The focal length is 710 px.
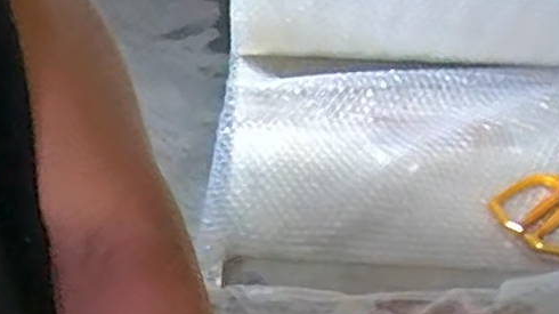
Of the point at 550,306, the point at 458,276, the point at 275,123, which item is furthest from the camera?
the point at 275,123

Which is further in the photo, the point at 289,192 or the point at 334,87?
the point at 334,87

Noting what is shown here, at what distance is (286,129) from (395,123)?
0.412ft

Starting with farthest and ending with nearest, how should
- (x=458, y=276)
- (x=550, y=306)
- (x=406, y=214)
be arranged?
1. (x=406, y=214)
2. (x=458, y=276)
3. (x=550, y=306)

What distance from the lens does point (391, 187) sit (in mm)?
747

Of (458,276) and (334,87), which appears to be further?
(334,87)

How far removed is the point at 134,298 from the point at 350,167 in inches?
19.15

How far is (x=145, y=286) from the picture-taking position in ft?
1.014

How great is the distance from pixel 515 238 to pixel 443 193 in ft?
0.287

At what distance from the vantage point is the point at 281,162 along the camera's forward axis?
30.43 inches

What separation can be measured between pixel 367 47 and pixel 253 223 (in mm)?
296

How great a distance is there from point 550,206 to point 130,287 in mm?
539

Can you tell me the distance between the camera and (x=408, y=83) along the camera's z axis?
2.804 feet

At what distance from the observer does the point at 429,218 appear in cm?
72.0

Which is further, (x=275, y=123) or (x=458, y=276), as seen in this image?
(x=275, y=123)

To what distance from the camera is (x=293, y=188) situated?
743 mm

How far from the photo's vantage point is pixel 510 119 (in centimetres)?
82.8

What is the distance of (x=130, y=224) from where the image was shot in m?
0.312

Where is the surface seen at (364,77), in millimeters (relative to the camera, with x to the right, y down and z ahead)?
(101, -94, 846)

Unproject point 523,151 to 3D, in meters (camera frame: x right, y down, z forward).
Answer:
(0.277, -0.006, 0.806)

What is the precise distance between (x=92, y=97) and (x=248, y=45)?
20.87 inches

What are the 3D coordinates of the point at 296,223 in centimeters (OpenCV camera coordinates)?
(1.6, 6.6, 70.4)

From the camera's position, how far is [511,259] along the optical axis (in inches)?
26.40
